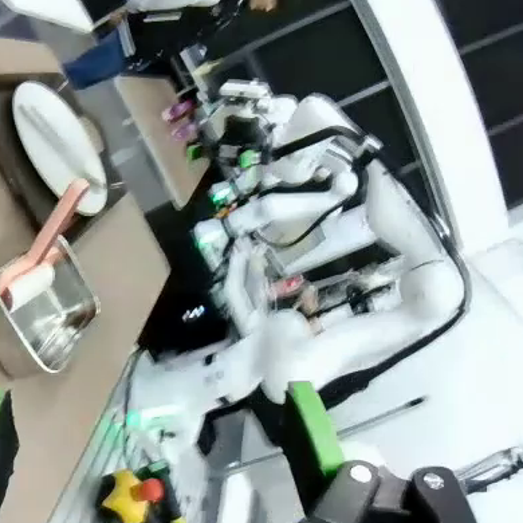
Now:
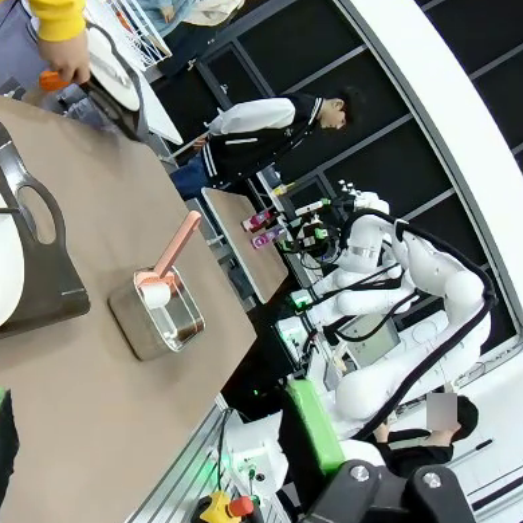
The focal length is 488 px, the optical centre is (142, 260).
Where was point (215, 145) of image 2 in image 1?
[133, 22]
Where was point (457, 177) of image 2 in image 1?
[394, 69]
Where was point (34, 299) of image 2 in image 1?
out of view
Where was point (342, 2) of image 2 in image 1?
out of view
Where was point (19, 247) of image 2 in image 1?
out of view
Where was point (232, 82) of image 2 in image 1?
out of view
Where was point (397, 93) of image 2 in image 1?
out of view
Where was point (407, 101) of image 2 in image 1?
out of view
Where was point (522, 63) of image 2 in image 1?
out of view
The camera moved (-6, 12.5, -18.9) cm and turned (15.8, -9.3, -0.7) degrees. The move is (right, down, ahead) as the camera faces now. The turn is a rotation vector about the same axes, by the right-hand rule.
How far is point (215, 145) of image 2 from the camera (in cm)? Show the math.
In image 1: (133, 22)
Lens distortion: too large to triangulate
Estimated depth ≈ 276.9 cm
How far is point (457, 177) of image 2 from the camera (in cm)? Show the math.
In image 1: (394, 69)
Lens distortion: too large to triangulate
Estimated depth ≈ 350.9 cm
